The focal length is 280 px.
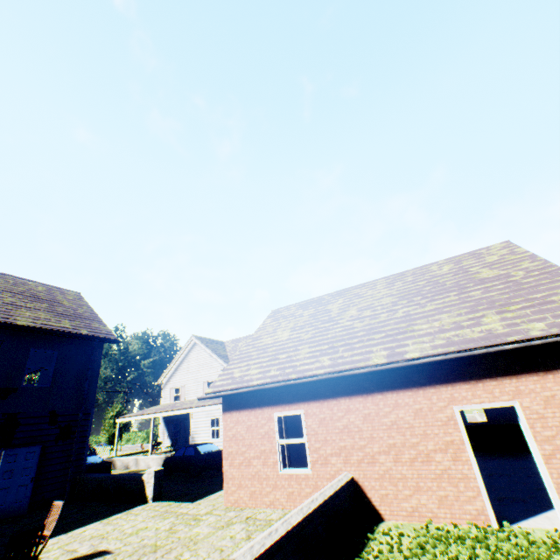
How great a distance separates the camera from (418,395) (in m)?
6.98

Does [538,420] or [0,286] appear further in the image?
[0,286]

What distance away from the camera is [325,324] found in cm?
1124

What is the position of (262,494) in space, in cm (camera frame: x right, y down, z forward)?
(-50, 624, 813)

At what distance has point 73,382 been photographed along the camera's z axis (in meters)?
13.3

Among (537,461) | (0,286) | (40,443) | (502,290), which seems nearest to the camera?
(537,461)

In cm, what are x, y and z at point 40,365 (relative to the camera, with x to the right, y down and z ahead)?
(-1501, 535, 1756)

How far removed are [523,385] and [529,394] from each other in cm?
18

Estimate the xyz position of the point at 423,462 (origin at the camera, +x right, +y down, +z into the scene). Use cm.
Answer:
(333, 425, 652)

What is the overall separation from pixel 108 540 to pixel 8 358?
8.96m

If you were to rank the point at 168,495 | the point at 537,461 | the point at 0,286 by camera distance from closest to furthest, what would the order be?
the point at 537,461
the point at 168,495
the point at 0,286

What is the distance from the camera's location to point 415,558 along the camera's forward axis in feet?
15.3

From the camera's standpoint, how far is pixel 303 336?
36.2ft

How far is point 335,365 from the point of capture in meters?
8.20

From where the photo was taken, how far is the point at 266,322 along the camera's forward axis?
1462 cm

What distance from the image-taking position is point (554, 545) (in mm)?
4609

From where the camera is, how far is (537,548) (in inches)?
182

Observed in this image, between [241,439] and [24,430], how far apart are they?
9.44 m

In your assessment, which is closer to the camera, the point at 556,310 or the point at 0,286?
the point at 556,310

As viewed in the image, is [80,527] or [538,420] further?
[80,527]

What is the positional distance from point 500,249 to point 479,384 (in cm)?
698

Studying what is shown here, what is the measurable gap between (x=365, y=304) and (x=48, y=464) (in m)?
14.8

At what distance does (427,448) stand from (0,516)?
14.6m
